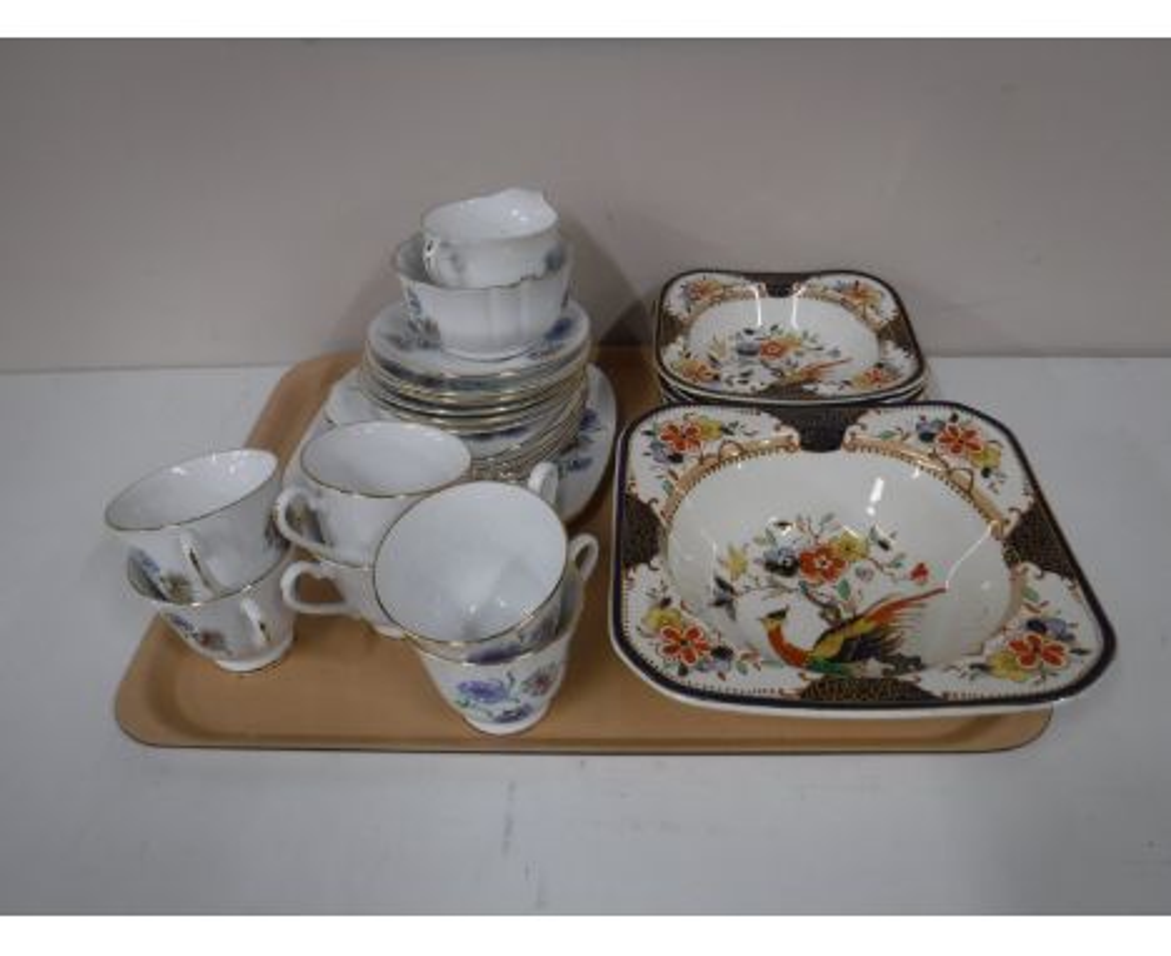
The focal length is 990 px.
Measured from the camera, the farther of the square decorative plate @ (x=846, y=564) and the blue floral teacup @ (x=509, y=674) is the square decorative plate.
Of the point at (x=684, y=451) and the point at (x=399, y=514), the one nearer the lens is the point at (x=399, y=514).
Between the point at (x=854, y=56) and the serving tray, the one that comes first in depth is the serving tray.
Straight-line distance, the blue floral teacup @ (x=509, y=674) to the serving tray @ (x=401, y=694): 0.078 meters.
